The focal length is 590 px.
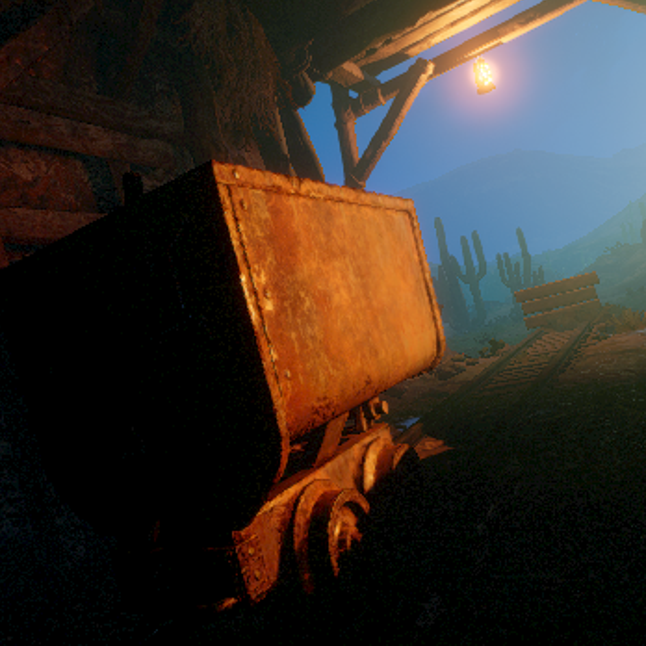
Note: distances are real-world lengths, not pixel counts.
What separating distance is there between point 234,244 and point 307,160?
6.85 m

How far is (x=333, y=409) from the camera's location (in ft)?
5.96

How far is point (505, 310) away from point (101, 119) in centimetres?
3617

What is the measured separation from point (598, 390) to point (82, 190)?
4.35 m

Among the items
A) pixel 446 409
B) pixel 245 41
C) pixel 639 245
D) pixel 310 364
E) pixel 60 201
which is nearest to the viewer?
pixel 310 364

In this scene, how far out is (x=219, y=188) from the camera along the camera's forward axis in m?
1.50

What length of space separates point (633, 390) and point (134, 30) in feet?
15.1

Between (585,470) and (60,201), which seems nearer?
(585,470)

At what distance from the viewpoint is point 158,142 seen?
532cm

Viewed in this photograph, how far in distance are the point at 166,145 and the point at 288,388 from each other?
174 inches

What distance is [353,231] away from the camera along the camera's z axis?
2182 millimetres

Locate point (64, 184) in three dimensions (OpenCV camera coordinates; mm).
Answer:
(-2072, -1084, 4671)

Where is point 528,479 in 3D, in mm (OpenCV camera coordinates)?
(1011, 802, 3058)

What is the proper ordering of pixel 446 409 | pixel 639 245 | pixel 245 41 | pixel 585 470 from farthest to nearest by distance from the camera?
1. pixel 639 245
2. pixel 245 41
3. pixel 446 409
4. pixel 585 470

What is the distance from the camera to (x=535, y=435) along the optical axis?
3.71m

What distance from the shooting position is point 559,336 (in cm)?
926

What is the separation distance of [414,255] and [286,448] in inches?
56.6

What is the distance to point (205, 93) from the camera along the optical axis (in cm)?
568

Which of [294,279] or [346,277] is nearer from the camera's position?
[294,279]

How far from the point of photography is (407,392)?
7452mm

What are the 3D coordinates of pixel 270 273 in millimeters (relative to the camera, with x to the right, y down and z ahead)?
(-150, -124, 1614)

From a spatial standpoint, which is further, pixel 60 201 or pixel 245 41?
pixel 245 41

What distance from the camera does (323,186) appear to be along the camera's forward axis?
2.02 metres
